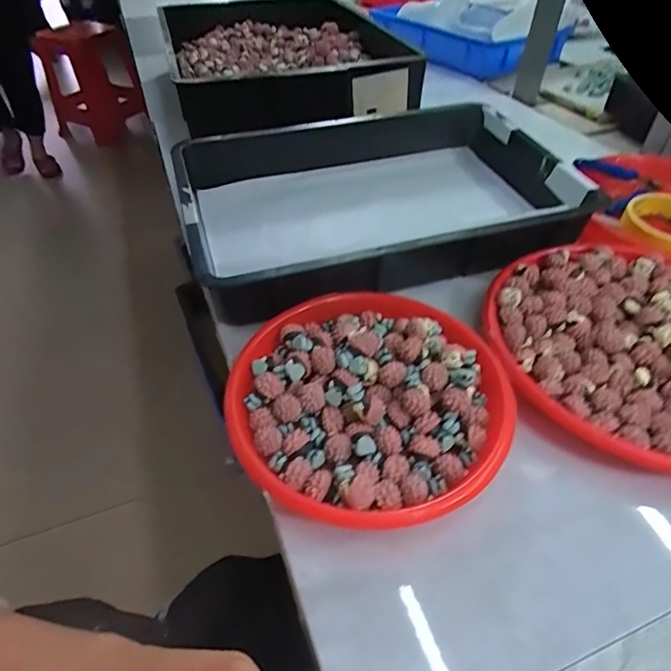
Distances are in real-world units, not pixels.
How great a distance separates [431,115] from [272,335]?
1.289 feet

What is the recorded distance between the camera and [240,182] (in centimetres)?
55.2

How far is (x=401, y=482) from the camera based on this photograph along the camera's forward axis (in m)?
0.296

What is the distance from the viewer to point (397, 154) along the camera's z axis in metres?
0.616

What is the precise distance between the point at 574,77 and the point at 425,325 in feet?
2.544

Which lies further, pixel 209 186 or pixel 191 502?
pixel 191 502

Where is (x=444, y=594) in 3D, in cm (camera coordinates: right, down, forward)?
(6.2, 14.7, 26.8)

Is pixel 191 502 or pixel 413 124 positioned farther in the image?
pixel 191 502

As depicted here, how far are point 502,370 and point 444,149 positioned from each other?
1.270ft

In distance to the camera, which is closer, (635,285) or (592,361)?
(592,361)

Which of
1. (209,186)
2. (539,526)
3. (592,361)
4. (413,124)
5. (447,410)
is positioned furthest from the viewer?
(413,124)

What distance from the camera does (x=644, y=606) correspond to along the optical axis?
0.262 m

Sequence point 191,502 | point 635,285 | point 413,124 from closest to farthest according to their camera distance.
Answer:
point 635,285, point 413,124, point 191,502

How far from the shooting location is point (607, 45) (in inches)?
40.20

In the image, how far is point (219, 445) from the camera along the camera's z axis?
3.658 ft

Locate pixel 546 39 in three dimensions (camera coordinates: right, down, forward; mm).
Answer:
(336, -470, 749)

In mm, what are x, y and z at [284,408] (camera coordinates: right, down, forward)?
(-35, 50, 324)

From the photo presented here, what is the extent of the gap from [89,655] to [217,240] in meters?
0.366

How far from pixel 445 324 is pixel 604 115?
23.78 inches

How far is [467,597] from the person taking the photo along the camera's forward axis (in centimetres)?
26.6

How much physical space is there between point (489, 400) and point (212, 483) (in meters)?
0.911

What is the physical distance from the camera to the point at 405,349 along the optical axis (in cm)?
35.1

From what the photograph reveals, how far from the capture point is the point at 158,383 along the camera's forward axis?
1.968m
